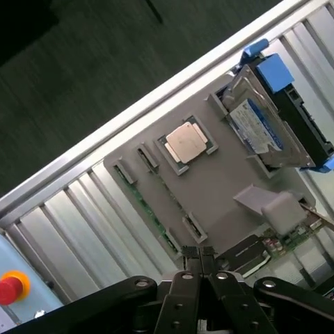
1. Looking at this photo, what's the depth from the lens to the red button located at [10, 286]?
31.8 centimetres.
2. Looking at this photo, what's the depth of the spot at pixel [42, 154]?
122.8 centimetres.
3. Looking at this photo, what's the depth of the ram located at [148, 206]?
36.1 centimetres.
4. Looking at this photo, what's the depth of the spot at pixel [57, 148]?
122.5 centimetres.
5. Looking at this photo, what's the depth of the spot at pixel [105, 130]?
37.6 centimetres.
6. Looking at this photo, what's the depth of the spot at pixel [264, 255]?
28.9 centimetres.
